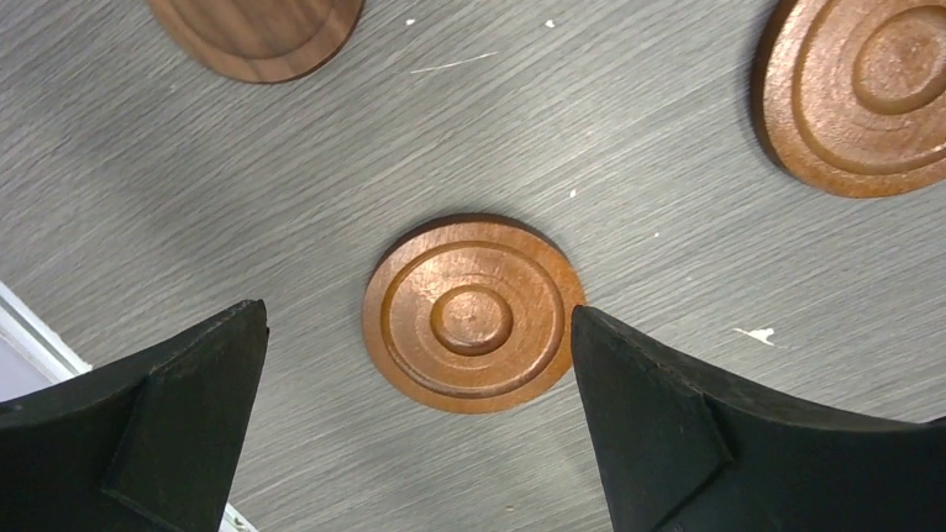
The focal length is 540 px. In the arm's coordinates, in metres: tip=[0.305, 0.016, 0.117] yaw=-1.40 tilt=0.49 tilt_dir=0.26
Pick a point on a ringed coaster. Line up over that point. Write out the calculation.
Ringed coaster: at (474, 295)
Spot straight below the gripper: (430, 202)
Offset right in the picture ≈ 0.022 m
Offset up in the picture ≈ -0.045 m
Picture right, in the arm's axes = (cos(yaw), sin(yaw)) = (cos(-1.40), sin(-1.40)) = (0.170, -0.985)
Picture up, in the arm's axes = (-sin(yaw), cos(yaw)) = (0.985, 0.170)
Move = offset right · picture right + offset up · picture up = 0.022 · (0.170, -0.985) + (-0.045) · (0.985, 0.170) = (-0.041, -0.029) m
Goal = tip + move = (0.305, 0.016) + (-0.041, -0.029) = (0.264, -0.013) m
Distance to move = √((-0.041)² + (-0.029)²) = 0.050 m
Lined up to begin with (within 0.02 m)? 0.050 ≥ 0.02, so no
